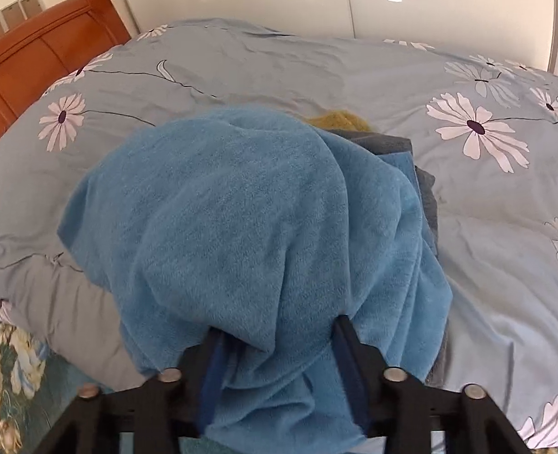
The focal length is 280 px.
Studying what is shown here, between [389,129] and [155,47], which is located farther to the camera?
[155,47]

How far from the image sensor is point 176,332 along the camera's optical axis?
11.3 cm

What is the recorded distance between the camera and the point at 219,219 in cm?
12.1

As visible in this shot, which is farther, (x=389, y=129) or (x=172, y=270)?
(x=389, y=129)

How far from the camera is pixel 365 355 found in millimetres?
85

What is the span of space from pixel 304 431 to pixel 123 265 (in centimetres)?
13.1

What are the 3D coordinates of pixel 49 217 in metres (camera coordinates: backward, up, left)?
(-0.429, 0.031, 0.462)

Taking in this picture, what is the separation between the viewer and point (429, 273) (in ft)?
0.54

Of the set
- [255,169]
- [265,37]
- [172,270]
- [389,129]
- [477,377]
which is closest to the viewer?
[172,270]

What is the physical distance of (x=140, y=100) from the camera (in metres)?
0.58

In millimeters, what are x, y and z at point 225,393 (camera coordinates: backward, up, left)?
(-115, -78, 25)

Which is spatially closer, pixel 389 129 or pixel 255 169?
pixel 255 169

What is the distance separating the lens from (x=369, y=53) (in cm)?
67.6

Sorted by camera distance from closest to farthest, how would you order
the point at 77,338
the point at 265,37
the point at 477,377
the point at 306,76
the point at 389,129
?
the point at 477,377, the point at 77,338, the point at 389,129, the point at 306,76, the point at 265,37

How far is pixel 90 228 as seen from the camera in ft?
0.51

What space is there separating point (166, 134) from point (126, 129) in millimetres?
515

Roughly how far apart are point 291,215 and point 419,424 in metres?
0.10

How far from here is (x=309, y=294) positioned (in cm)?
11.2

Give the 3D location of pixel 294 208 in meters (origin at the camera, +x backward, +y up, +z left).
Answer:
(-0.128, 0.008, -0.007)

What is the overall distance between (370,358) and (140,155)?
16.1cm

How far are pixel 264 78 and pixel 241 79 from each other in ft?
0.21

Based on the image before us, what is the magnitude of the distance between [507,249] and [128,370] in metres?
0.43

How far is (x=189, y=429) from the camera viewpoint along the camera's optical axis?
0.192ft
